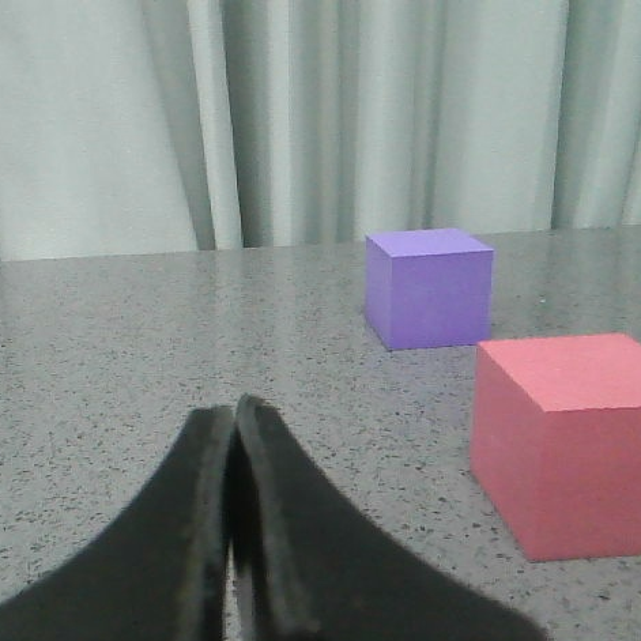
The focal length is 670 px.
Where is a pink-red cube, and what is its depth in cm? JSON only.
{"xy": [577, 442], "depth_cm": 21.8}
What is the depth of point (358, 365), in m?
0.39
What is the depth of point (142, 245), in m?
0.66
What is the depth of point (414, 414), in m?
0.33
